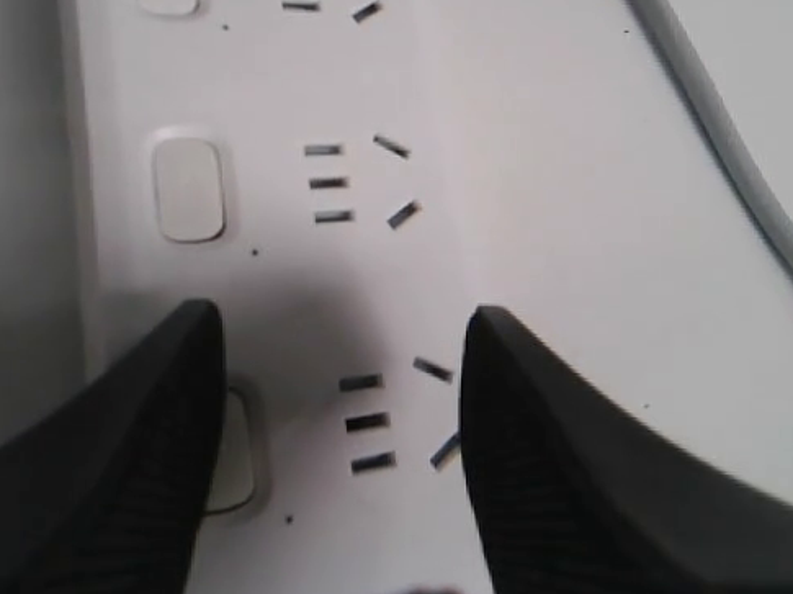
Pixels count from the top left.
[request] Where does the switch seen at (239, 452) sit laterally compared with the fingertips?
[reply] left: 0.016 meters
